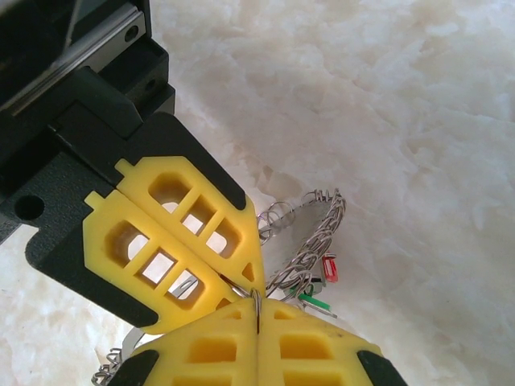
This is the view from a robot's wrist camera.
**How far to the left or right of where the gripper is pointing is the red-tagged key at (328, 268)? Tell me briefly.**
4.9 cm to the right or so.

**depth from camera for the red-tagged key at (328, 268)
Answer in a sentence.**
The camera is 21.9 cm from the red-tagged key at (328, 268).

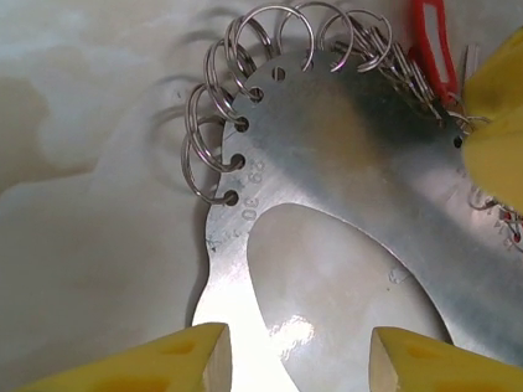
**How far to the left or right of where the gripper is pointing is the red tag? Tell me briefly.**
4.7 cm to the right or so.

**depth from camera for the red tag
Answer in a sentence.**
The camera is 18.3 cm from the red tag.

